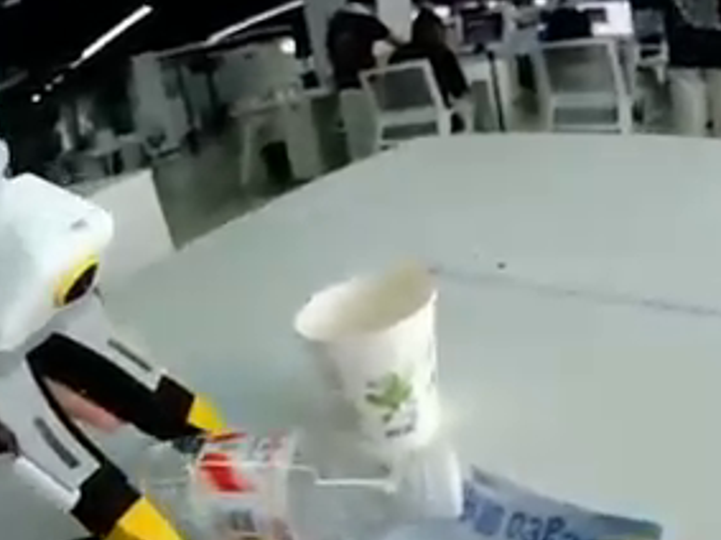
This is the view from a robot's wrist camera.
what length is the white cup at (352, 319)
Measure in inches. 3.7
